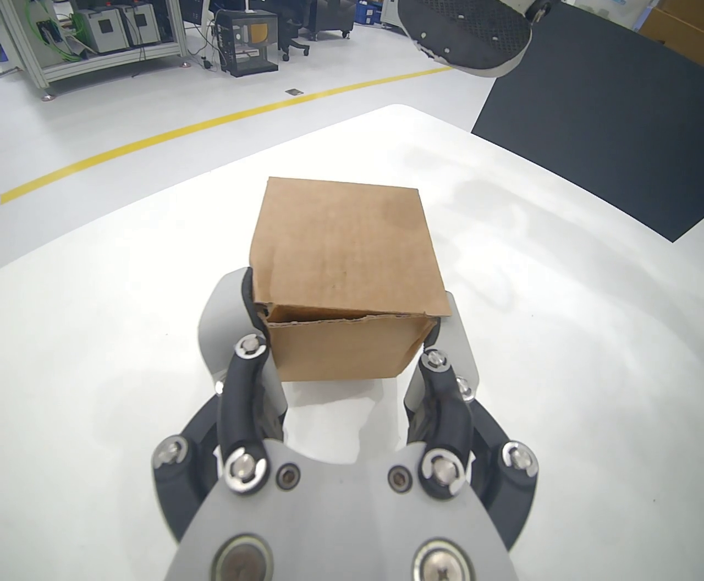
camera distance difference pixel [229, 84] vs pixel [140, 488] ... 194.4cm
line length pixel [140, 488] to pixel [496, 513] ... 17.3cm
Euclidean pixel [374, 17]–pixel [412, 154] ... 670.5cm
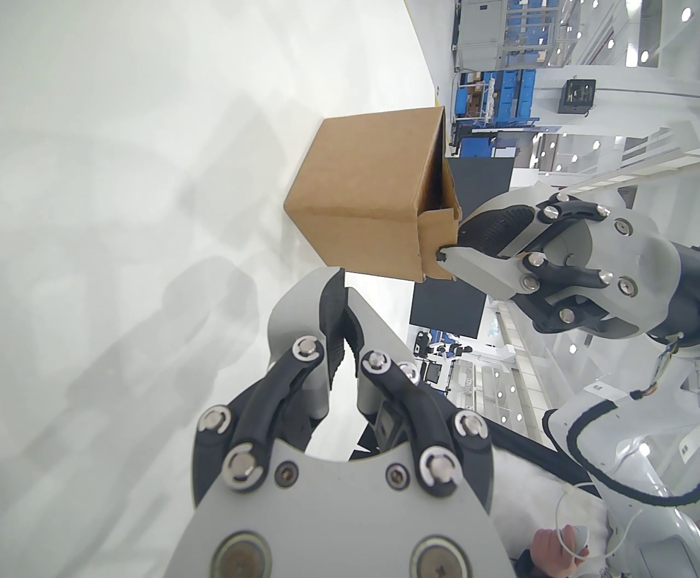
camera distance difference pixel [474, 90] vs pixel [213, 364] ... 565.1cm
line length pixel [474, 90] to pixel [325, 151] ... 790.3cm
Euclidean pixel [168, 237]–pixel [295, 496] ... 10.2cm
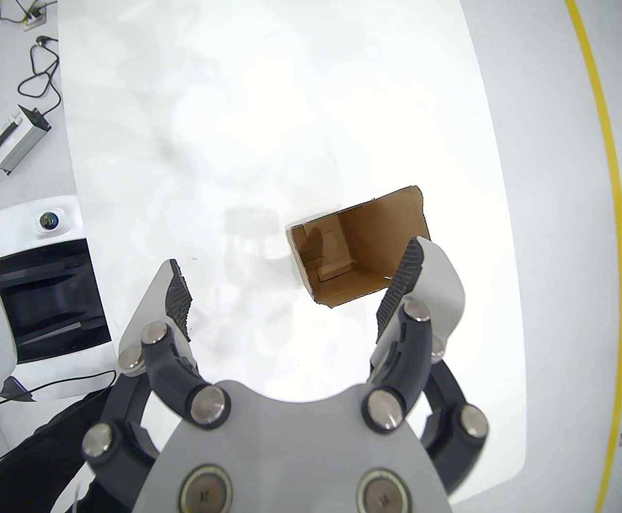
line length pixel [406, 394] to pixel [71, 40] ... 51.4cm
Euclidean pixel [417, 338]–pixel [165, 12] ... 46.0cm
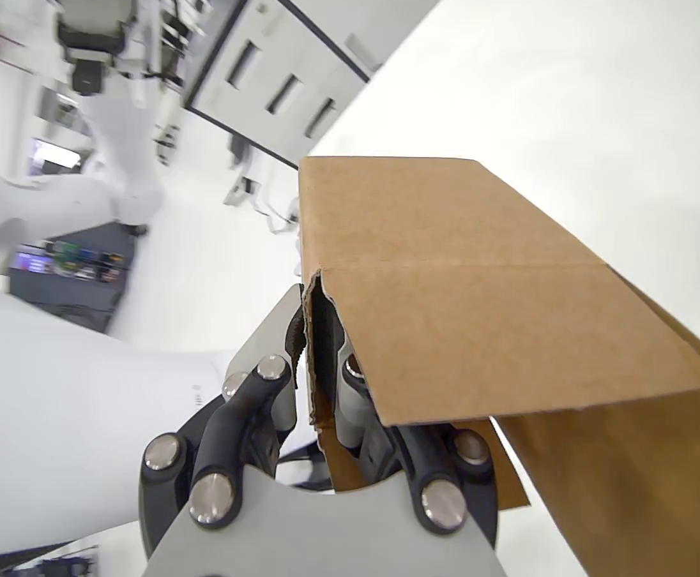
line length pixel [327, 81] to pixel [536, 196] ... 71.2cm
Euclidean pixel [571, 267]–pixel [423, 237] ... 4.7cm
